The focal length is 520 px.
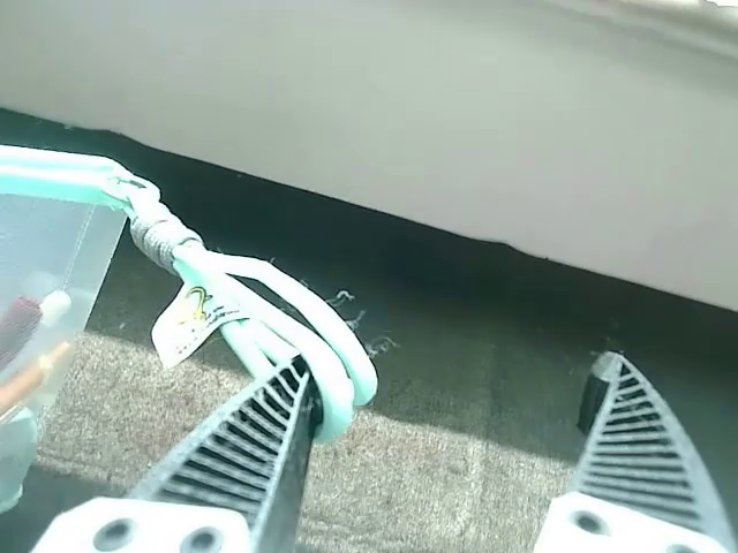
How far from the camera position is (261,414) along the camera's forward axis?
0.334 feet

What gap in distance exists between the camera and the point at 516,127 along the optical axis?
41.1 cm

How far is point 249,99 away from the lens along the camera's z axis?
0.437 meters

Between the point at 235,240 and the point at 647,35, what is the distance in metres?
0.373

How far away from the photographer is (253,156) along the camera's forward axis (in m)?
0.489

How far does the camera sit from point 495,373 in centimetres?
44.9

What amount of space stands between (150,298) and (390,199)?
23.6 centimetres

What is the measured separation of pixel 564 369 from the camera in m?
0.458

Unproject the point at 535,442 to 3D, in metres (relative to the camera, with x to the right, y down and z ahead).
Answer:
(0.136, 0.137, 0.413)

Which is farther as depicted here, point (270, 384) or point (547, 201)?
point (547, 201)

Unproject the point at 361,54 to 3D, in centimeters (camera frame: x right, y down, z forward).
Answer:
(-0.1, -15.7, 38.5)

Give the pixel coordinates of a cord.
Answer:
[305,334]

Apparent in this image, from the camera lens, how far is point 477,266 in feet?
1.706

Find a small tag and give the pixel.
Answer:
(191, 317)

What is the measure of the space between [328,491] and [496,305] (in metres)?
0.228

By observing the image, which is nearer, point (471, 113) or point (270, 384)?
point (270, 384)

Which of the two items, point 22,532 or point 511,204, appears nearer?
point 22,532

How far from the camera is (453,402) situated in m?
0.427

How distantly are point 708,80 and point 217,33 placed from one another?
34.1 cm
